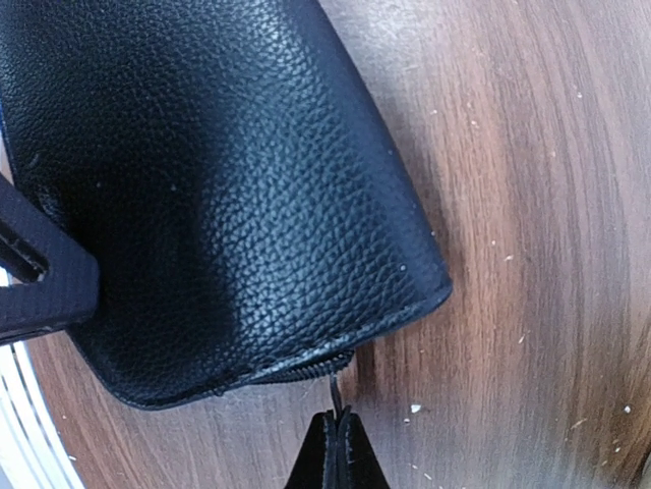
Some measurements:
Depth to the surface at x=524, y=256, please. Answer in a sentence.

The photo places the surface at x=524, y=256 at a depth of 0.089 m.

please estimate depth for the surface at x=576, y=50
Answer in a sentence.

The camera depth at the surface at x=576, y=50 is 0.078 m.

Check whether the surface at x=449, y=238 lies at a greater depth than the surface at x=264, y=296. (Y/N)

Y

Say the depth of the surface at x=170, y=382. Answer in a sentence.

Along the camera's viewing axis, the surface at x=170, y=382 is 0.079 m out.

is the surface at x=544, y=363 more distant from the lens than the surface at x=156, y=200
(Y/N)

Y

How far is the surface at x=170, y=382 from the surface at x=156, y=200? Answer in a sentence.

As the crow flies, the surface at x=170, y=382 to the surface at x=156, y=200 is 0.047 m.

